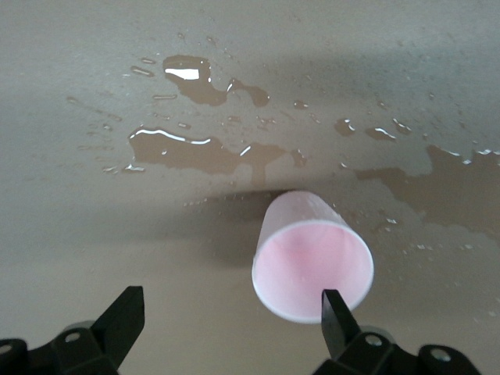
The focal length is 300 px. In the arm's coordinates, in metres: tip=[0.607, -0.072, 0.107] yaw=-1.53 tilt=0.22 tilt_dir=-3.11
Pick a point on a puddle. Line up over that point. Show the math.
Puddle: at (458, 194)
Where the gripper would land: (240, 221)
Offset right in the image ≈ 0.194 m
Offset up in the image ≈ 0.020 m
Image right, in the arm's axes = (cos(yaw), sin(yaw)) = (cos(-1.53), sin(-1.53)) = (0.041, -0.999)
Image up, in the arm's axes = (-sin(yaw), cos(yaw)) = (0.999, 0.041)
Move = offset right × image right + offset up × image up = 0.194 × (0.041, -0.999) + 0.020 × (0.999, 0.041) = (0.028, -0.193) m
Target = tip + move = (0.607, -0.072) + (0.028, -0.193) = (0.635, -0.265) m
Length of the move = √(0.028² + (-0.193)²) = 0.195 m
Lined up before moving (within 0.02 m)? 0.195 ≥ 0.02, so no
